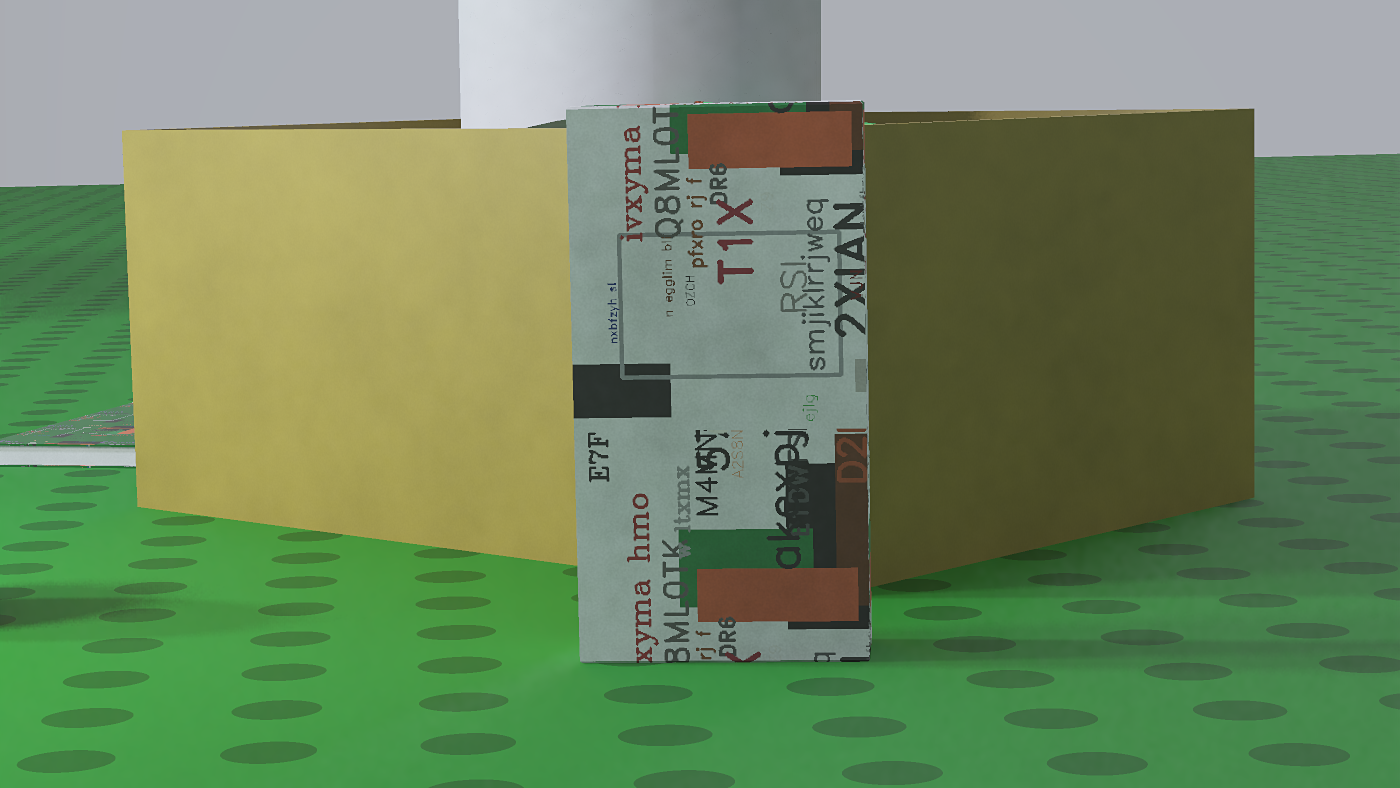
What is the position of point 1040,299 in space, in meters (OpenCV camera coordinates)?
(0.134, -0.037, 1.141)

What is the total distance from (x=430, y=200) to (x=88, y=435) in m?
0.394

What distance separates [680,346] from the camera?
3.043 ft

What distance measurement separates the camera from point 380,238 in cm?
118.8

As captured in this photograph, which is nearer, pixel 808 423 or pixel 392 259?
pixel 808 423

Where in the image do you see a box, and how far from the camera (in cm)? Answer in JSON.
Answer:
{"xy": [720, 381], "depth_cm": 92.8}

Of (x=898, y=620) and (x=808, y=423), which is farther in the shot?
(x=898, y=620)

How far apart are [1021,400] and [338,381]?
288 mm

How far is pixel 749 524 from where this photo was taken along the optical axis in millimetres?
932

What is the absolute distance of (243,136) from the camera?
124.0 centimetres

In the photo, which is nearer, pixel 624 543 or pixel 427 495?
pixel 624 543

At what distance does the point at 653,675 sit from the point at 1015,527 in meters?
0.260

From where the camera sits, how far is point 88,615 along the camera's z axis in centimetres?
104.6

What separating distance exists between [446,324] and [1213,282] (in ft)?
1.080

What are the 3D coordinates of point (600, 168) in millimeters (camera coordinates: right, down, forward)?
(-32, -72, 923)

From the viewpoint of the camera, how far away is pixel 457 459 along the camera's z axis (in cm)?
117.0

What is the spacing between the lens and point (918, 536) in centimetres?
109.0

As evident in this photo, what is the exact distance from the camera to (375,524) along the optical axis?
1.207 metres
